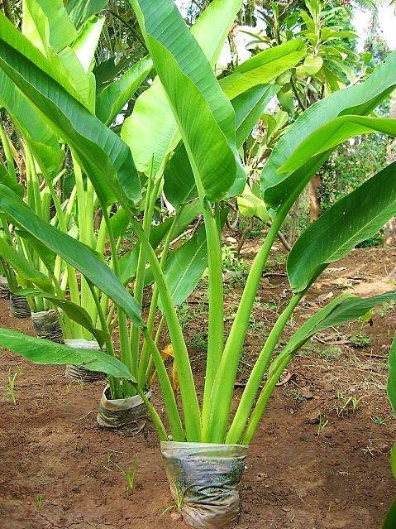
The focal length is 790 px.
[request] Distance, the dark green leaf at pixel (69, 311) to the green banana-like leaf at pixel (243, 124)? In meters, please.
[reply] About 0.82 m.
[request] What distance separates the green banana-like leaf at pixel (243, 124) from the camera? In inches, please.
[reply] About 101 in.
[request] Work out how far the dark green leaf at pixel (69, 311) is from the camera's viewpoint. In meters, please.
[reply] About 2.32 m.
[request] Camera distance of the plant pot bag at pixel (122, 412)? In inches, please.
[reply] About 105 in.
